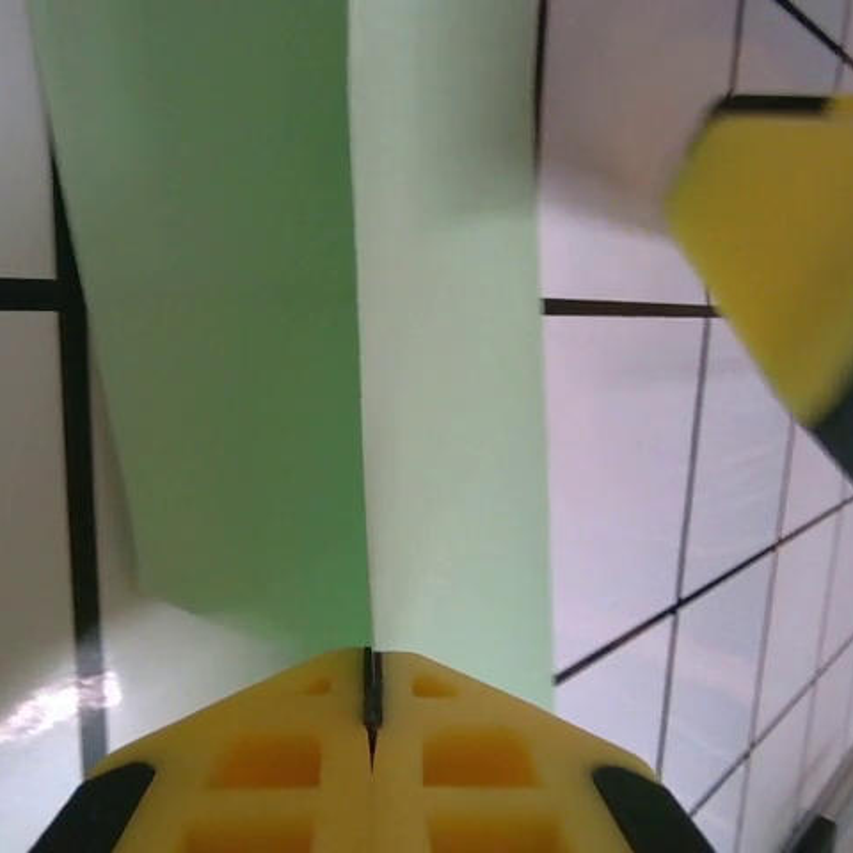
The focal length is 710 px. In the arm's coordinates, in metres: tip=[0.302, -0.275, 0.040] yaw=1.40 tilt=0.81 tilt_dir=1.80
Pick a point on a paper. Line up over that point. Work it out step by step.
Paper: at (448, 354)
Going straight down, the gripper lands at: (238, 613)
Offset right in the image ≈ 0.051 m
Offset up in the image ≈ 0.041 m
Image right, in the arm's axes = (cos(yaw), sin(yaw)) = (cos(1.40), sin(1.40)) = (0.170, 0.985)
Image up, in the arm's axes = (-sin(yaw), cos(yaw)) = (-0.985, 0.170)
Move = offset right · image right + offset up · image up = 0.051 · (0.170, 0.985) + 0.041 · (-0.985, 0.170) = (-0.032, 0.057) m
Goal = tip + move = (0.302, -0.275) + (-0.032, 0.057) = (0.270, -0.218) m
Length of the move = √((-0.032)² + 0.057²) = 0.065 m
Lined up before moving (within 0.02 m)? 0.065 ≥ 0.02, so no
